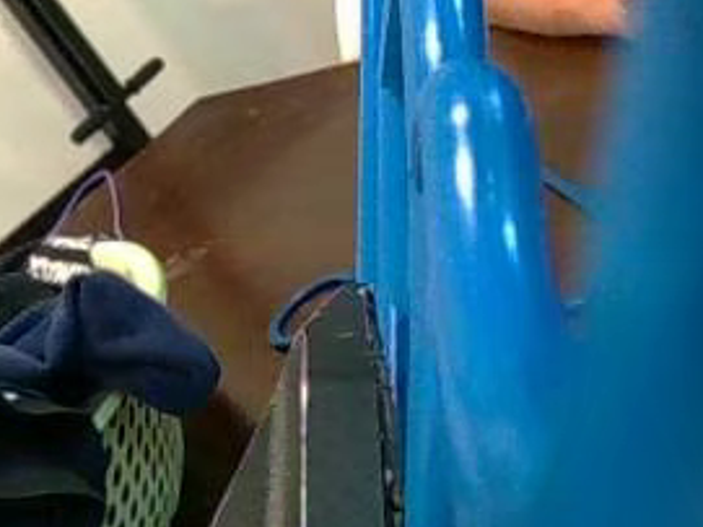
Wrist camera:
The camera sees the spot at (190, 460) at a depth of 53.4 centimeters.
Comparing how far the spot at (548, 27) and the spot at (634, 388) are from the camera, the farther is the spot at (548, 27).
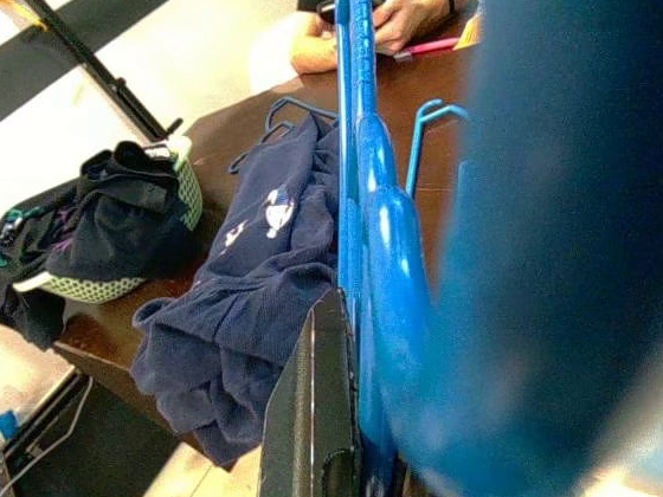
The camera sees the spot at (155, 346) at a depth of 33.3 centimeters.
Comparing how far the spot at (599, 53) and the spot at (117, 330) are from the camera, the farther is the spot at (117, 330).
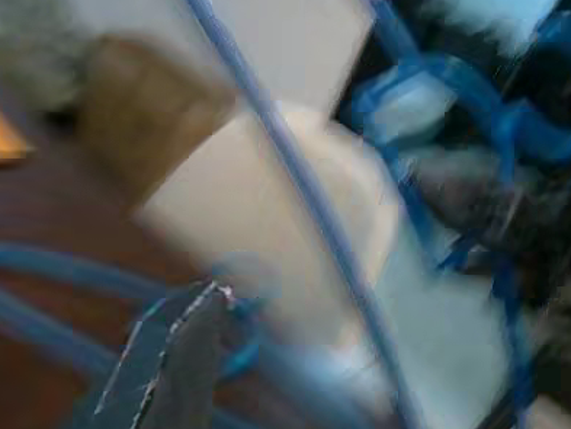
The camera sees the spot at (196, 400) at a depth of 9.3 centimeters.
Comparing how far the spot at (253, 317) and the spot at (346, 428) are from the camera, the farther is the spot at (253, 317).
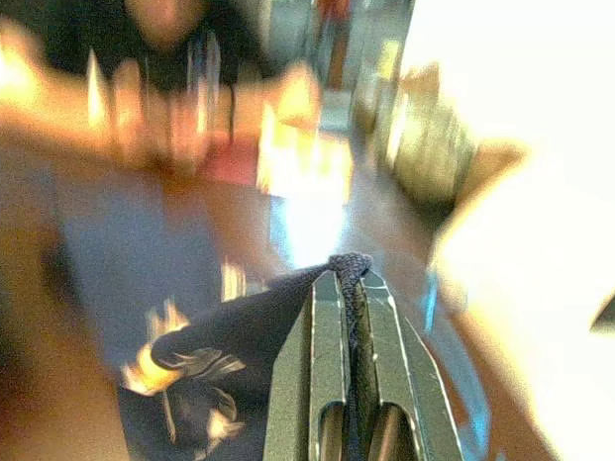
The camera sees the spot at (304, 365) at a depth of 7.0 centimeters.
Comparing how far the spot at (284, 113) and the spot at (92, 422) are from the camera, the farther is the spot at (284, 113).
